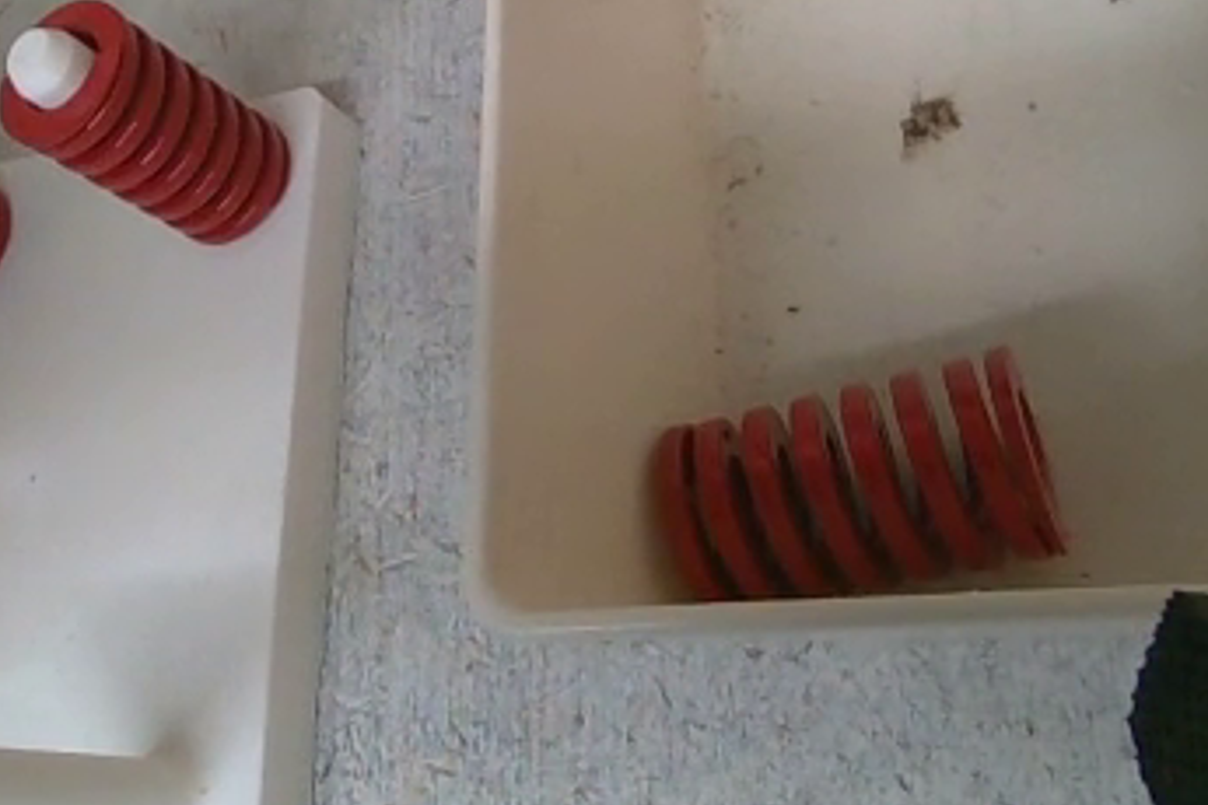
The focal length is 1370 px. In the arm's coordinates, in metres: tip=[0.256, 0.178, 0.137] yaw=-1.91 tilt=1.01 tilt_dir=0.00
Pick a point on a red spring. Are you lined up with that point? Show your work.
Red spring: at (796, 502)
Where the gripper would land if lowered straight down: (882, 789)
Error right in the image ≈ -0.002 m
Error up in the image ≈ 0.036 m
Image right, in the arm's axes = (cos(yaw), sin(yaw)) = (cos(-1.91), sin(-1.91)) = (-0.333, -0.943)
Image up, in the arm's axes = (-sin(yaw), cos(yaw)) = (0.943, -0.333)
Move = error right × image right + error up × image up = -0.002 × (-0.333, -0.943) + 0.036 × (0.943, -0.333) = (0.035, -0.010) m
New position = tip + move = (0.256, 0.178) + (0.035, -0.010) = (0.291, 0.168) m
Distance to move = √(0.035² + (-0.010)²) = 0.036 m
Lined up (within 0.02 m)? 0.036 ≥ 0.02, so no
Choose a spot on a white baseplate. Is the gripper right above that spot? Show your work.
White baseplate: at (96, 509)
Where the gripper would land if lowered straight down: (882, 789)
Error right in the image ≈ -0.148 m
Error up in the image ≈ 0.055 m
Image right, in the arm's axes = (cos(yaw), sin(yaw)) = (cos(-1.91), sin(-1.91)) = (-0.333, -0.943)
Image up, in the arm's axes = (-sin(yaw), cos(yaw)) = (0.943, -0.333)
Move = error right × image right + error up × image up = -0.148 × (-0.333, -0.943) + 0.055 × (0.943, -0.333) = (0.101, 0.121) m
New position = tip + move = (0.256, 0.178) + (0.101, 0.121) = (0.357, 0.299) m
Distance to move = √(0.101² + 0.121²) = 0.158 m
Lined up (within 0.02 m)? 0.158 ≥ 0.02, so no
